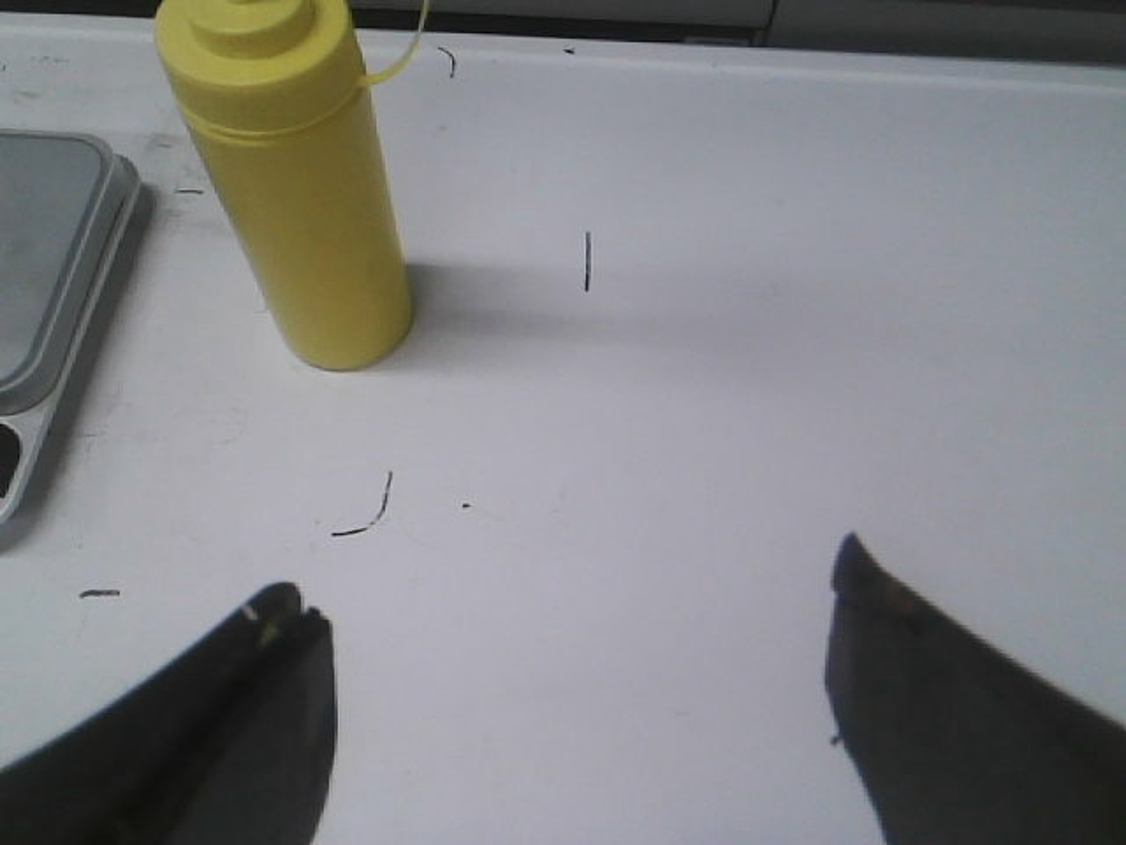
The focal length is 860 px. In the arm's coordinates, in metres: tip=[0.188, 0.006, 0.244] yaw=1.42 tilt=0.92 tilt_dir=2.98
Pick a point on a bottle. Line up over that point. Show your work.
Bottle: at (268, 80)
Spot straight below the gripper: (573, 832)
Offset right in the picture ≈ -0.089 m
Offset up in the picture ≈ 0.188 m
Picture right, in the arm's axes = (cos(yaw), sin(yaw)) = (cos(1.42), sin(1.42)) = (0.150, 0.989)
Picture up, in the arm's axes = (-sin(yaw), cos(yaw)) = (-0.989, 0.150)
Move = offset right × picture right + offset up × picture up = -0.089 × (0.150, 0.989) + 0.188 × (-0.989, 0.150) = (-0.199, -0.060) m
Target = tip + move = (0.188, 0.006) + (-0.199, -0.060) = (-0.011, -0.054) m
Distance to move = √((-0.199)² + (-0.060)²) = 0.208 m
Lined up to begin with (within 0.02 m)? 0.208 ≥ 0.02, so no
